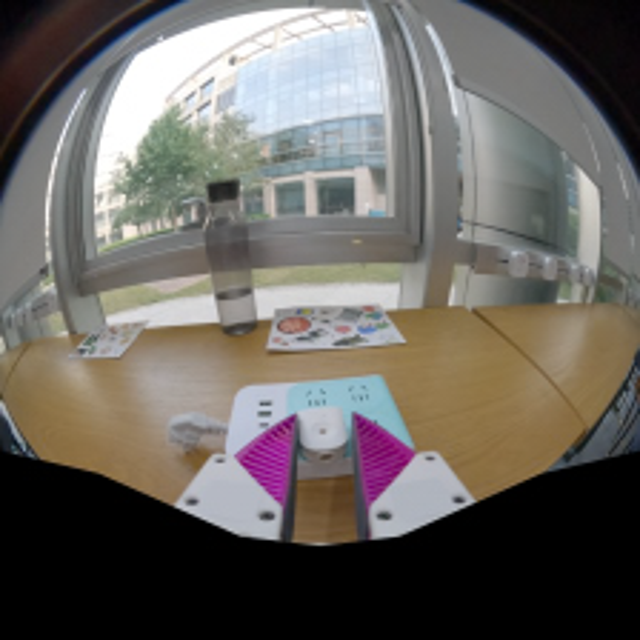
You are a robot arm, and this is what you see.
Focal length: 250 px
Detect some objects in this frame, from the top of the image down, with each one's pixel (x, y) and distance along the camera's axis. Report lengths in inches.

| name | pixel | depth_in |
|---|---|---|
| clear water bottle | [224, 230] | 13.1 |
| sticker sheet | [315, 327] | 16.5 |
| white and teal power strip | [255, 407] | 8.6 |

